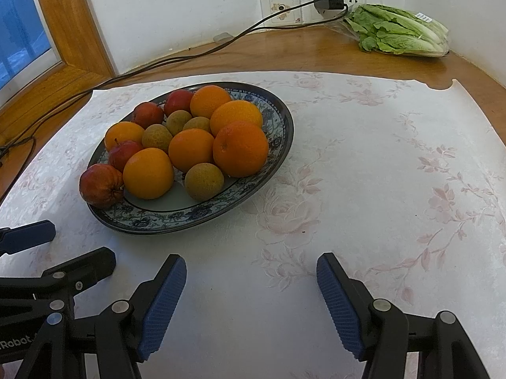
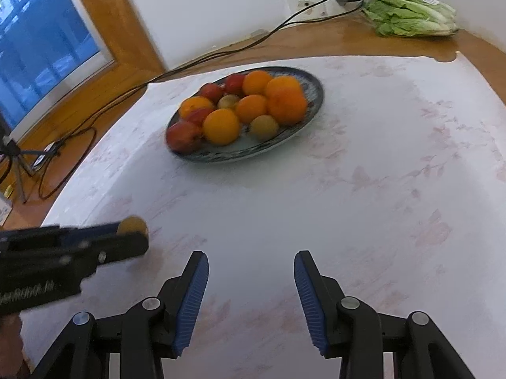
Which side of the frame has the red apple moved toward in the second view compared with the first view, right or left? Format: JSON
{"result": "right"}
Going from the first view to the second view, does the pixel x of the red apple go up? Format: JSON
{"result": "yes"}
